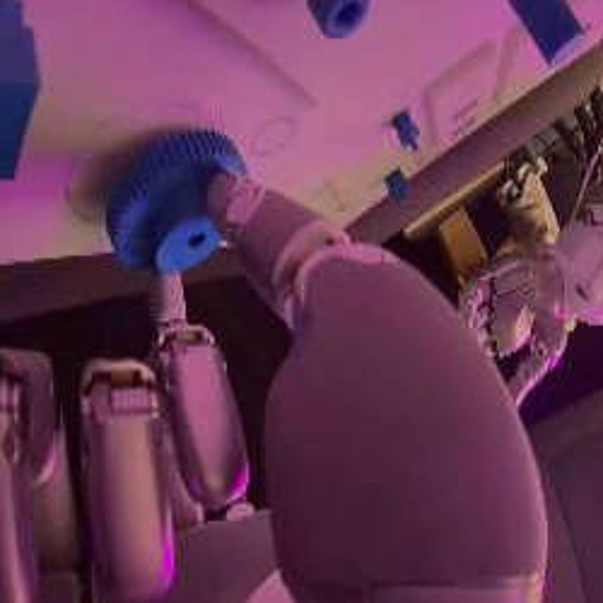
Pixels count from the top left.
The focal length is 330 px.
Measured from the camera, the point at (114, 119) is 8.4 cm away.
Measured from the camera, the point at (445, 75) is 17.6 cm away.
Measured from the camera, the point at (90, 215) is 11.5 cm away.
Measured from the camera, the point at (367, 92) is 15.6 cm away.
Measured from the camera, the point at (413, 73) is 16.0 cm away.
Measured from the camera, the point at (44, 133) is 6.9 cm away.
